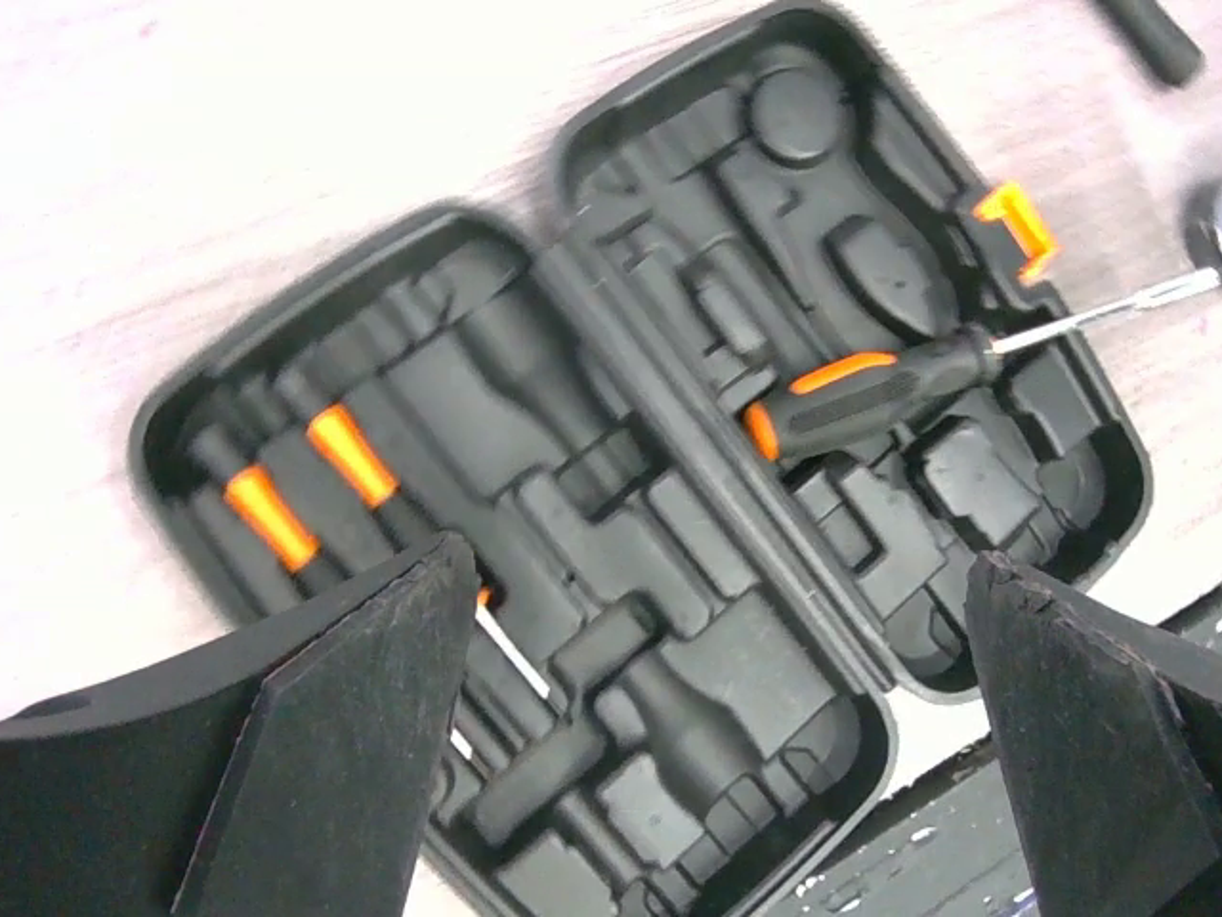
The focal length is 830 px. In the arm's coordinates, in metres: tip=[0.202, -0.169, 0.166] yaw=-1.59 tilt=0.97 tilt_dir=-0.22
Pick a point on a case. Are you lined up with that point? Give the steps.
Case: pixel (728, 587)
Going straight down, the gripper lands at: (611, 542)
Offset right in the image: about 0.041 m
Offset up in the image: about -0.016 m
Image right, in the arm's axes = (cos(yaw), sin(yaw)) = (cos(-1.59), sin(-1.59)) = (-0.019, -1.000)
Image up, in the arm's axes = (-sin(yaw), cos(yaw)) = (1.000, -0.019)
Move = offset right * image right + offset up * image up = 0.041 * (-0.019, -1.000) + (-0.016) * (1.000, -0.019) = (-0.017, -0.041) m
Target = tip + move = (0.202, -0.169) + (-0.017, -0.041) = (0.185, -0.210) m
Distance to move = sqrt((-0.017)^2 + (-0.041)^2) = 0.044 m
Lined up (within 0.02 m)? 0.044 >= 0.02, so no
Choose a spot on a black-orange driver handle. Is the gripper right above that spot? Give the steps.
Black-orange driver handle: pixel (846, 402)
Going straight down, the gripper lands at: (611, 542)
Offset right in the image: about 0.083 m
Offset up in the image: about 0.051 m
Image right, in the arm's axes = (cos(yaw), sin(yaw)) = (cos(-1.59), sin(-1.59)) = (-0.019, -1.000)
Image up, in the arm's axes = (-sin(yaw), cos(yaw)) = (1.000, -0.019)
Move = offset right * image right + offset up * image up = 0.083 * (-0.019, -1.000) + 0.051 * (1.000, -0.019) = (0.049, -0.084) m
Target = tip + move = (0.202, -0.169) + (0.049, -0.084) = (0.251, -0.253) m
Distance to move = sqrt(0.049^2 + (-0.084)^2) = 0.097 m
Lined up (within 0.02 m)? 0.097 >= 0.02, so no
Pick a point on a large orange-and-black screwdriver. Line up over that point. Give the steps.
Large orange-and-black screwdriver: pixel (245, 482)
Going straight down, the gripper lands at: (611, 542)
Offset right in the image: about -0.110 m
Offset up in the image: about 0.018 m
Image right, in the arm's axes = (cos(yaw), sin(yaw)) = (cos(-1.59), sin(-1.59)) = (-0.019, -1.000)
Image up, in the arm's axes = (-sin(yaw), cos(yaw)) = (1.000, -0.019)
Move = offset right * image right + offset up * image up = -0.110 * (-0.019, -1.000) + 0.018 * (1.000, -0.019) = (0.020, 0.110) m
Target = tip + move = (0.202, -0.169) + (0.020, 0.110) = (0.222, -0.059) m
Distance to move = sqrt(0.020^2 + 0.110^2) = 0.112 m
Already lined up (within 0.02 m)? 0.112 >= 0.02, so no
